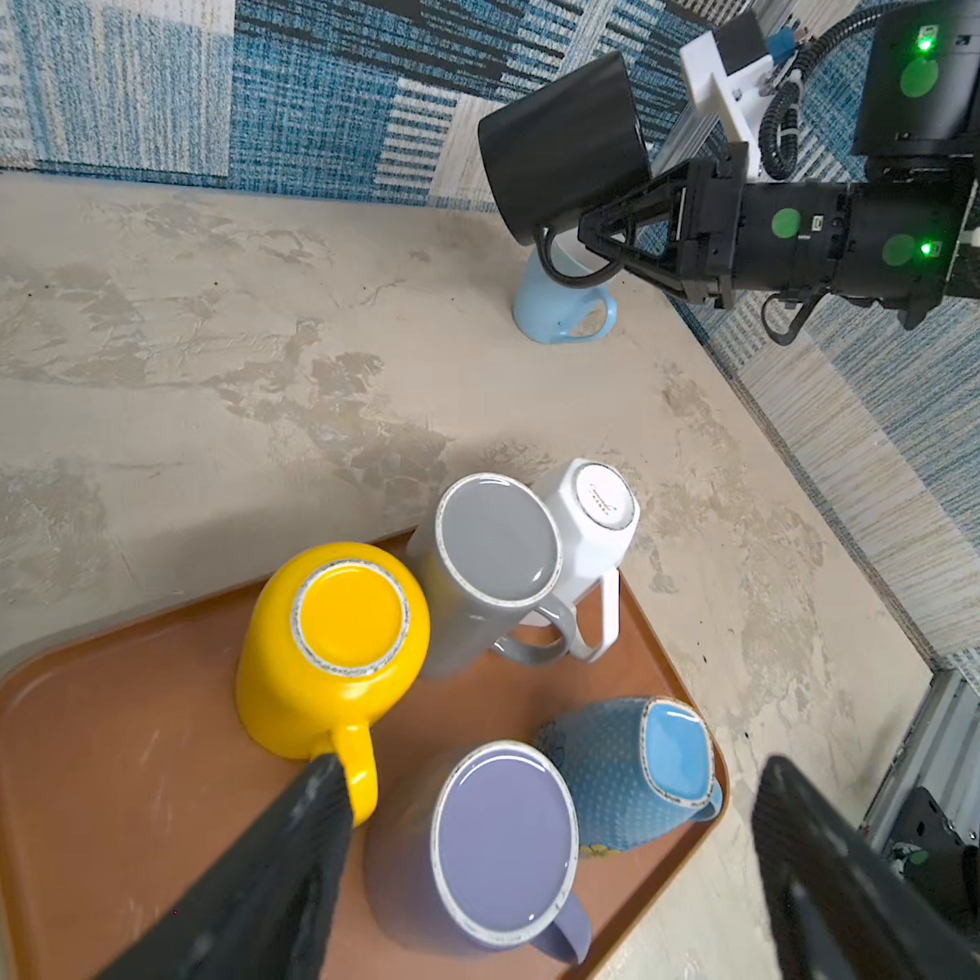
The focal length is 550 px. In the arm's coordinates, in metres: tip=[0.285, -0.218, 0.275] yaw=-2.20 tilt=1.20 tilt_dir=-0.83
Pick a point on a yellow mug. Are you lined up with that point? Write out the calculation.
Yellow mug: pixel (340, 617)
Spot straight below the gripper: (308, 903)
Offset right in the image ≈ -0.026 m (measured parallel to the ground, though from here the point appears right of the landing spot)
Offset up in the image ≈ 0.091 m
Image right, in the arm's axes = (cos(yaw), sin(yaw)) = (cos(-2.20), sin(-2.20)) = (-0.589, -0.808)
Image up, in the arm's axes = (-sin(yaw), cos(yaw)) = (0.808, -0.589)
Move = offset right × image right + offset up × image up = -0.026 × (-0.589, -0.808) + 0.091 × (0.808, -0.589) = (0.089, -0.033) m
New position = tip + move = (0.285, -0.218) + (0.089, -0.033) = (0.374, -0.251) m
Length of the move = √(0.089² + (-0.033)²) = 0.095 m
Lined up (within 0.02 m)? 0.095 ≥ 0.02, so no
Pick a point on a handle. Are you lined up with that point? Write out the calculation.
Handle: pixel (352, 740)
Spot straight below the gripper: (308, 903)
Offset right in the image ≈ -0.007 m (measured parallel to the ground, though from here the point appears right of the landing spot)
Offset up in the image ≈ 0.049 m
Image right, in the arm's axes = (cos(yaw), sin(yaw)) = (cos(-2.20), sin(-2.20)) = (-0.589, -0.808)
Image up, in the arm's axes = (-sin(yaw), cos(yaw)) = (0.808, -0.589)
Move = offset right × image right + offset up × image up = -0.007 × (-0.589, -0.808) + 0.049 × (0.808, -0.589) = (0.044, -0.023) m
New position = tip + move = (0.285, -0.218) + (0.044, -0.023) = (0.329, -0.241) m
Length of the move = √(0.044² + (-0.023)²) = 0.050 m
Lined up (within 0.02 m)? 0.050 ≥ 0.02, so no
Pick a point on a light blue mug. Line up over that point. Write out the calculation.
Light blue mug: pixel (629, 750)
Spot straight below the gripper: (308, 903)
Offset right in the image ≈ 0.129 m
Offset up in the image ≈ 0.057 m
Image right, in the arm's axes = (cos(yaw), sin(yaw)) = (cos(-2.20), sin(-2.20)) = (-0.589, -0.808)
Image up, in the arm's axes = (-sin(yaw), cos(yaw)) = (0.808, -0.589)
Move = offset right × image right + offset up × image up = 0.129 × (-0.589, -0.808) + 0.057 × (0.808, -0.589) = (-0.030, -0.138) m
New position = tip + move = (0.285, -0.218) + (-0.030, -0.138) = (0.255, -0.356) m
Length of the move = √((-0.030)² + (-0.138)²) = 0.141 m
Lined up already (within 0.02 m)? 0.141 ≥ 0.02, so no
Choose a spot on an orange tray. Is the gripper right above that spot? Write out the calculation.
Orange tray: pixel (123, 777)
Spot straight below the gripper: (308, 903)
Offset right in the image ≈ -0.095 m
Offset up in the image ≈ 0.042 m
Image right, in the arm's axes = (cos(yaw), sin(yaw)) = (cos(-2.20), sin(-2.20)) = (-0.589, -0.808)
Image up, in the arm's axes = (-sin(yaw), cos(yaw)) = (0.808, -0.589)
Move = offset right × image right + offset up × image up = -0.095 × (-0.589, -0.808) + 0.042 × (0.808, -0.589) = (0.090, 0.052) m
New position = tip + move = (0.285, -0.218) + (0.090, 0.052) = (0.375, -0.166) m
Length of the move = √(0.090² + 0.052²) = 0.104 m
Lined up (within 0.02 m)? 0.104 ≥ 0.02, so no
